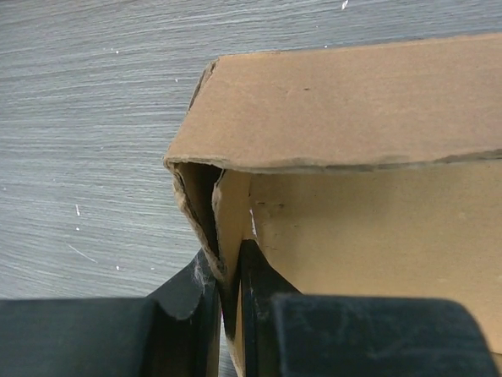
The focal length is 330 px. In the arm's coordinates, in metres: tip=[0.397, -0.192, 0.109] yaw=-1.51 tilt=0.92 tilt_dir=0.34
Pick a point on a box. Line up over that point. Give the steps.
Box: at (354, 156)
Where the gripper would land: (265, 229)
Error right in the picture ~ 0.053 m
Error up in the picture ~ 0.031 m
Picture right, in the arm's axes = (cos(yaw), sin(yaw)) = (cos(-1.51), sin(-1.51)) = (0.061, -0.998)
Picture up, in the arm's axes = (-sin(yaw), cos(yaw)) = (0.998, 0.061)
Move = error right * picture right + error up * picture up = 0.053 * (0.061, -0.998) + 0.031 * (0.998, 0.061) = (0.034, -0.051) m
Target = tip + move = (0.397, -0.192) + (0.034, -0.051) = (0.431, -0.243) m
Distance to move = sqrt(0.034**2 + (-0.051)**2) = 0.061 m
Lined up before the move (within 0.02 m)? 0.061 >= 0.02, so no
